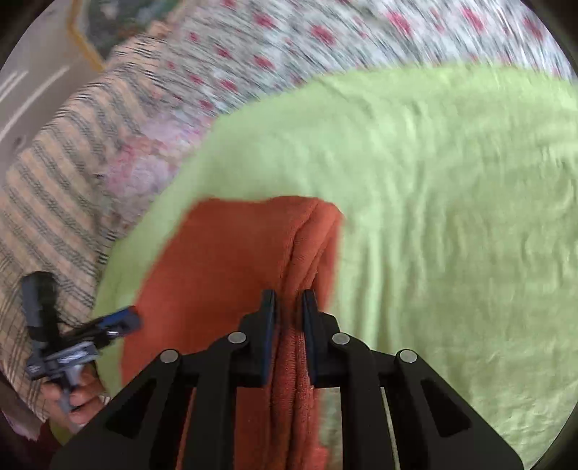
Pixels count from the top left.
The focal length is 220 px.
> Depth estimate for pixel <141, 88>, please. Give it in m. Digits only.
0.480
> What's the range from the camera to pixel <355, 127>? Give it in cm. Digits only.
26.6
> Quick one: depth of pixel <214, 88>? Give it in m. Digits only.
0.484
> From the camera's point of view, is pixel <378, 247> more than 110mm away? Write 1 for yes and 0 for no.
1
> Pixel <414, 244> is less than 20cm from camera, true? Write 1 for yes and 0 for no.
1
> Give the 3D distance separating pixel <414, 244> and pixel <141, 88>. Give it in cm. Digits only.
82.2
